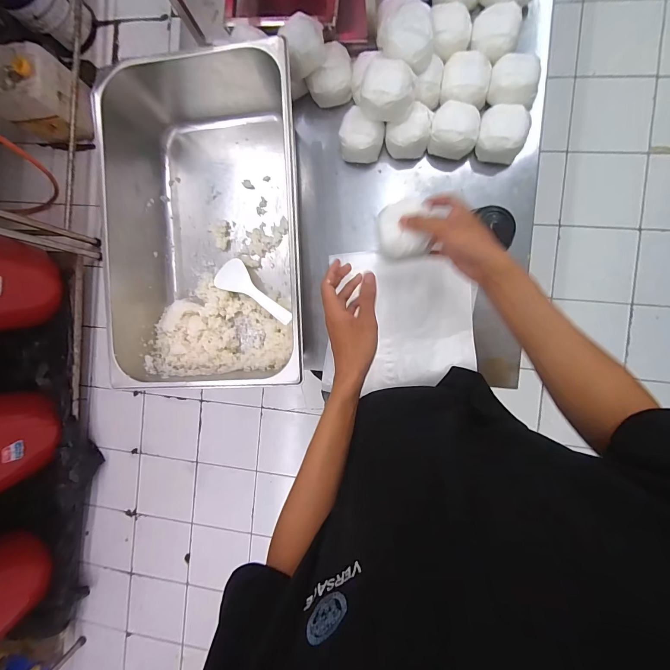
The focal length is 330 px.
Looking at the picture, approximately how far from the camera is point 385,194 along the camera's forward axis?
2.030 ft

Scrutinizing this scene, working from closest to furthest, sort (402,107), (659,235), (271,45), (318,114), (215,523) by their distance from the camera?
(271,45) < (402,107) < (318,114) < (659,235) < (215,523)

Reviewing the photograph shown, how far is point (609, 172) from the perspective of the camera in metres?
1.326

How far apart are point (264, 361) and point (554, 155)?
1.498 metres

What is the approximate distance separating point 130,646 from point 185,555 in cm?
67.2

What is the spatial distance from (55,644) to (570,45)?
3654 millimetres

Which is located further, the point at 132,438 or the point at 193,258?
the point at 132,438

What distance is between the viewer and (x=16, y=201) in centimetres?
176.0

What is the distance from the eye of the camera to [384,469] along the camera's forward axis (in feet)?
1.588

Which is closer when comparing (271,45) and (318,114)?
(271,45)

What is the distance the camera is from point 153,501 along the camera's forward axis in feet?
5.420

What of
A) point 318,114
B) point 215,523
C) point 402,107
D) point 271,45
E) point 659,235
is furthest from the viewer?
point 215,523

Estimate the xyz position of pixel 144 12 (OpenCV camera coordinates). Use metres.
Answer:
(-0.999, -1.691, 1.730)

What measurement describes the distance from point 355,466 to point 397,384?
179mm

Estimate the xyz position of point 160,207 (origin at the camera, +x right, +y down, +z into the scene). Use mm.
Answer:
(-342, -250, 648)

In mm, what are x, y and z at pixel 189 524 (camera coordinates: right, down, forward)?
(-713, 929, 1617)

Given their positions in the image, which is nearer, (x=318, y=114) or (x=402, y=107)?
(x=402, y=107)

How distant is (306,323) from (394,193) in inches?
11.73

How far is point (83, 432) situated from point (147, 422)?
30.2 cm

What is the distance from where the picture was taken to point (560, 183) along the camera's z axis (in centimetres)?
136.1

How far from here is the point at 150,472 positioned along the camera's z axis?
5.398 feet

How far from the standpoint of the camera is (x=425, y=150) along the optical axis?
0.595m

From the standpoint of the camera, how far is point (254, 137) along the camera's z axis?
2.131ft
